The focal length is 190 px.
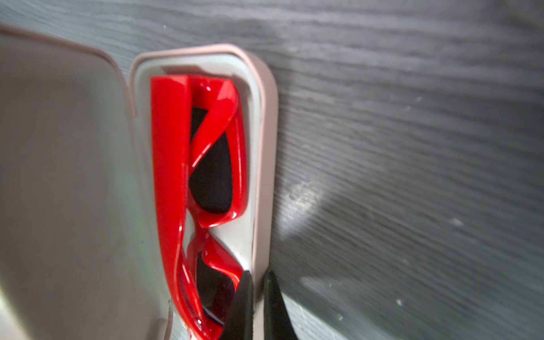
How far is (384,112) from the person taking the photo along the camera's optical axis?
0.172 ft

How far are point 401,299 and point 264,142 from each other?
69 millimetres

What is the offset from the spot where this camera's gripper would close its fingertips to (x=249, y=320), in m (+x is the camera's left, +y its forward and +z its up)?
(0.006, -0.028, 0.002)

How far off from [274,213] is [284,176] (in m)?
0.02

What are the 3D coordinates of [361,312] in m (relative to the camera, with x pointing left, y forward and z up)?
(-0.039, 0.075, -0.052)

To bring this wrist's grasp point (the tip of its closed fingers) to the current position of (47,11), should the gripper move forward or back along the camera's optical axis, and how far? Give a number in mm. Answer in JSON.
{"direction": "forward", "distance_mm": 54}

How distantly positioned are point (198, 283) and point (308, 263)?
6.6cm

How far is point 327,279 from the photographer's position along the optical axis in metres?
0.08

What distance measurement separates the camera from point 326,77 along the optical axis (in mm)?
57

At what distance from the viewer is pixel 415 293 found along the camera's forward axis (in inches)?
2.45

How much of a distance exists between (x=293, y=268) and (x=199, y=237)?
0.159ft

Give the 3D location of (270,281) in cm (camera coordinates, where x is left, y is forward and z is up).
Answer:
(-0.3, 8.3, -4.5)

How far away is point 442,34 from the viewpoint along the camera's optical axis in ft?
0.14

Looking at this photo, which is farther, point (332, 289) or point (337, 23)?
point (332, 289)

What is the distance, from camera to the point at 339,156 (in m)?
0.06

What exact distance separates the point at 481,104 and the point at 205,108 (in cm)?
7.6

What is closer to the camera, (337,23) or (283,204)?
(337,23)

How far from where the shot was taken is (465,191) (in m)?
0.05

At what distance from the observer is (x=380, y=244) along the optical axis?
0.210 feet

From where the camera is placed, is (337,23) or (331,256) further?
(331,256)

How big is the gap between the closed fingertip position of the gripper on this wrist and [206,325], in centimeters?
4.3

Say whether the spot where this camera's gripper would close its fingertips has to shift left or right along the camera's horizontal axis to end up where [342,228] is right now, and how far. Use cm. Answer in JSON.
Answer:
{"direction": "right", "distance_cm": 2.8}

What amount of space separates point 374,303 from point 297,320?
0.04 meters

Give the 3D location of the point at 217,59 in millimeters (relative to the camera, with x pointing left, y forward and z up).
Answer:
(17, 69, 37)

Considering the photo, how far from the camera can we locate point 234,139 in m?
0.07
